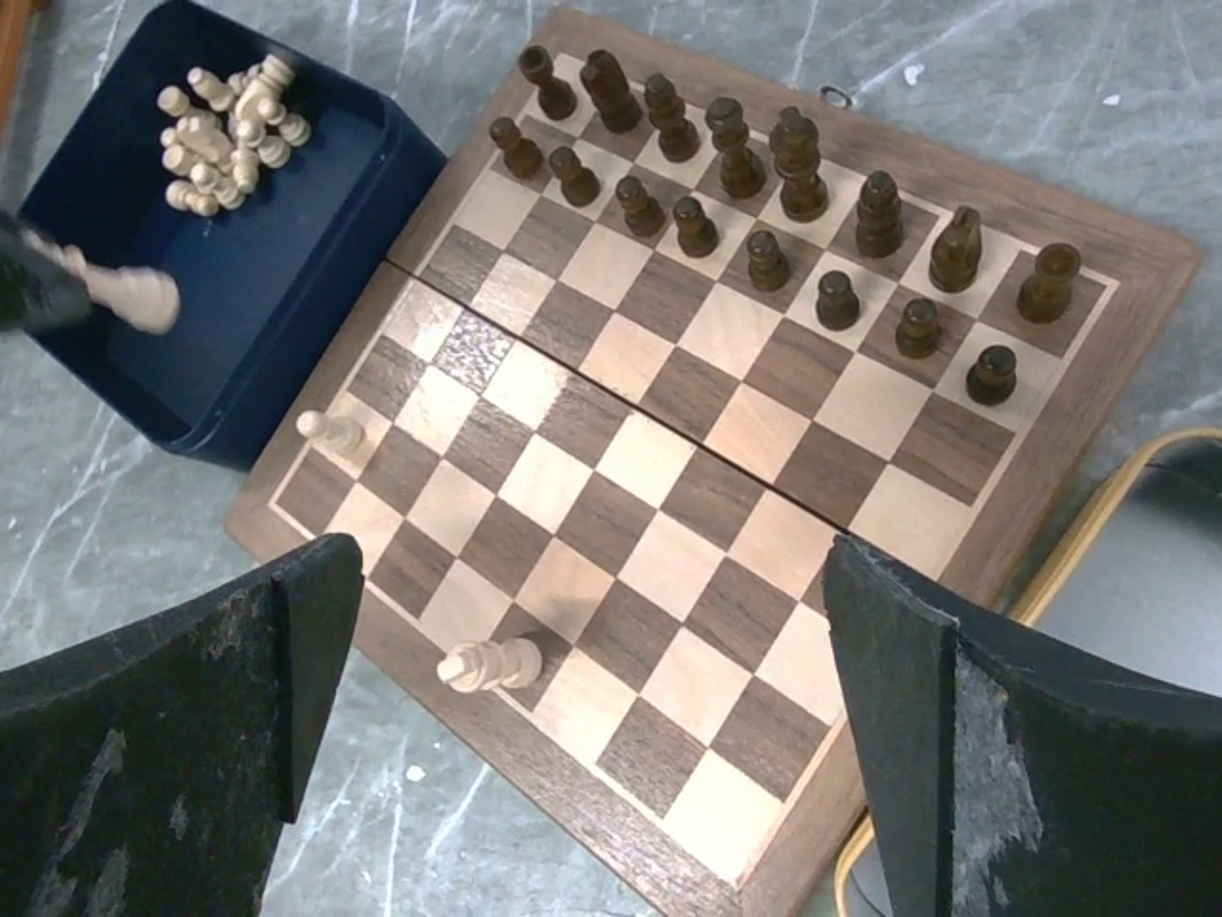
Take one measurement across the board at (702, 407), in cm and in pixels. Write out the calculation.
Actual size: about 28.5 cm
Edge pixels: (485, 755), (881, 124)
Apparent size = sqrt((881 - 485)^2 + (755 - 124)^2) = 745 px
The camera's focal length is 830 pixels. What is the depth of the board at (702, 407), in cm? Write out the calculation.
Distance from the camera = focal length * actual size / apparent size = 830 * 28.5 / 745 = 31.8 cm
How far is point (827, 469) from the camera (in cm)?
29.5
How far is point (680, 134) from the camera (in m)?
0.333
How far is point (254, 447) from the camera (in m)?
0.376
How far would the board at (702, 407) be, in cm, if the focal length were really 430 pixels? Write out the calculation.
Distance from the camera = focal length * actual size / apparent size = 430 * 28.5 / 745 = 16.4 cm
